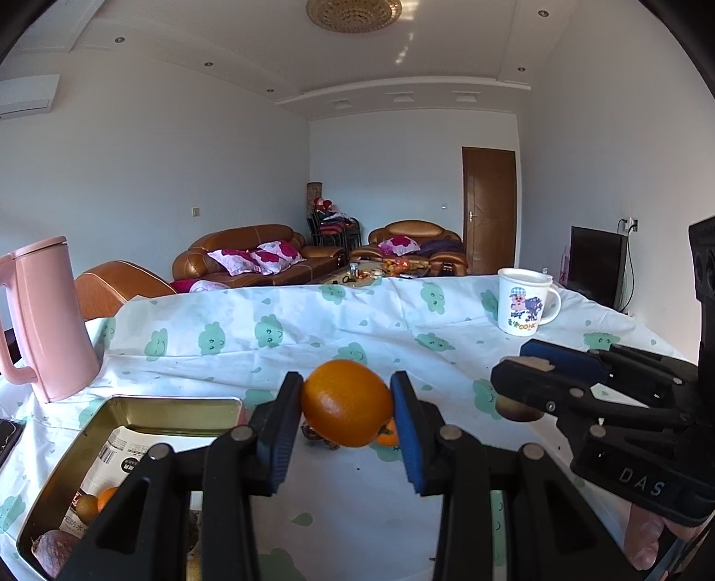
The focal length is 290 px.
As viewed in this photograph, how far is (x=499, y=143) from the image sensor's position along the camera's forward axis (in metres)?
3.676

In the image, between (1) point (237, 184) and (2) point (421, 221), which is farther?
(2) point (421, 221)

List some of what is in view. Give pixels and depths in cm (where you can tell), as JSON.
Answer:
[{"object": "open tin box", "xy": [137, 408], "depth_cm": 18.6}, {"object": "pink kettle", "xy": [49, 325]}, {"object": "dark wrinkly fruit", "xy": [318, 434]}, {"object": "cloud-print tablecloth", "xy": [308, 334], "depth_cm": 42.1}, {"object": "small orange fruit", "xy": [108, 496]}]

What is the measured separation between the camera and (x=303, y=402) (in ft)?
0.338

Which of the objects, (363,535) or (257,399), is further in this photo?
(257,399)

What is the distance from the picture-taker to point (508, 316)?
1.371ft

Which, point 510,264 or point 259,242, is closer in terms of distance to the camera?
point 259,242

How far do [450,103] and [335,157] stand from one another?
2168 mm

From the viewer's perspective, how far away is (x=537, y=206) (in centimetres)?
317.6

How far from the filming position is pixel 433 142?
3990mm

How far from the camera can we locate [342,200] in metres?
4.643

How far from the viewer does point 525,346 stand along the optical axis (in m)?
0.150

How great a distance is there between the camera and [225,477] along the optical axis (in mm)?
54

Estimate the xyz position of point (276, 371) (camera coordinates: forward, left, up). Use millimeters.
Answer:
(324, 98, -98)

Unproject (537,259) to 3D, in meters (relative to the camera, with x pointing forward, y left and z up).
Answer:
(3.315, -2.466, 0.454)

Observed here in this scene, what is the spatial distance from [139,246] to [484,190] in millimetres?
4570

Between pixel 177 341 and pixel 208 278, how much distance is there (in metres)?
2.083

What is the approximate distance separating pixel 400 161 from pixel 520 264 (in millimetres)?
2519
